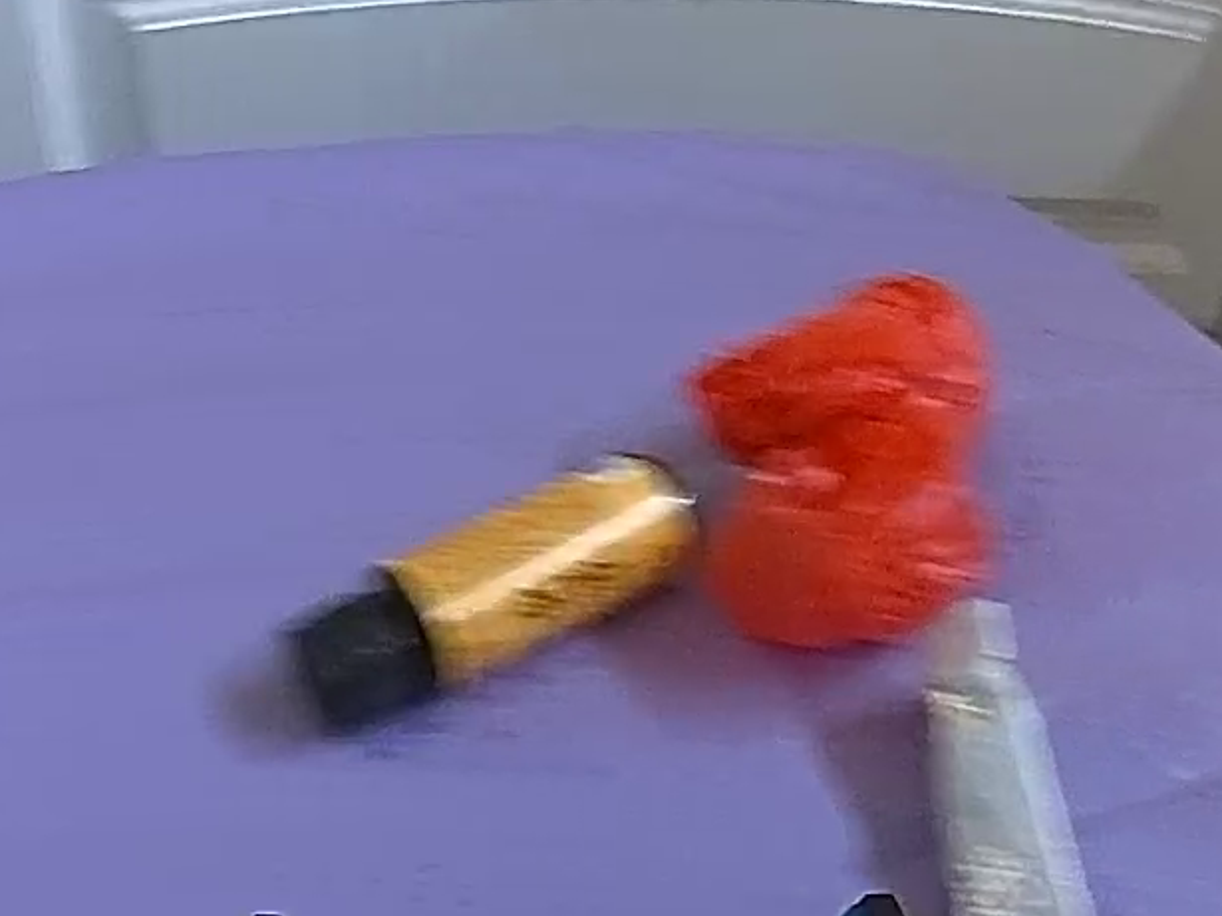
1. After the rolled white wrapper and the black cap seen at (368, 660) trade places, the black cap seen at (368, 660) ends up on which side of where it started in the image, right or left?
right
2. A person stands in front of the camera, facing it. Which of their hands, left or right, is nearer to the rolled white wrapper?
left
